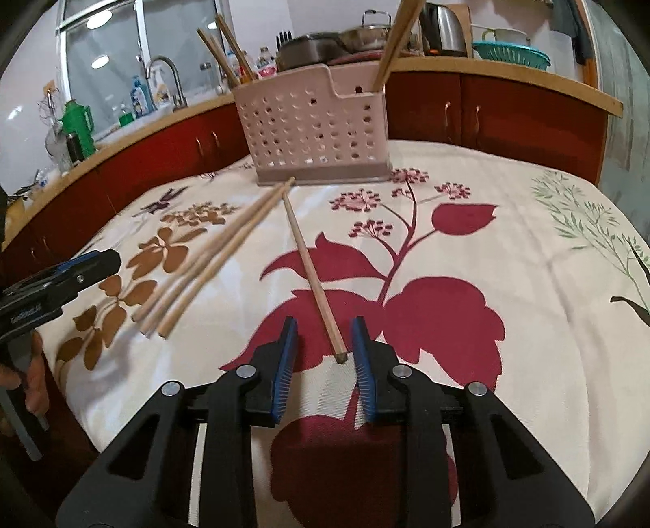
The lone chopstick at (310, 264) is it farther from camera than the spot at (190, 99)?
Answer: Nope.
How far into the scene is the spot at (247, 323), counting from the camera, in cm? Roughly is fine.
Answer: ~15 centimeters.
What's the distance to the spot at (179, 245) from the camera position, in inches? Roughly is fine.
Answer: ~10 inches.
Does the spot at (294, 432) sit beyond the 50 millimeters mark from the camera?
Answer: Yep.
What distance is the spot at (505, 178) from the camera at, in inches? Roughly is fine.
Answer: ~10 inches.
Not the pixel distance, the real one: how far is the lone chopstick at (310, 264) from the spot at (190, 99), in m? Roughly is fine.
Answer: ~1.44 meters.
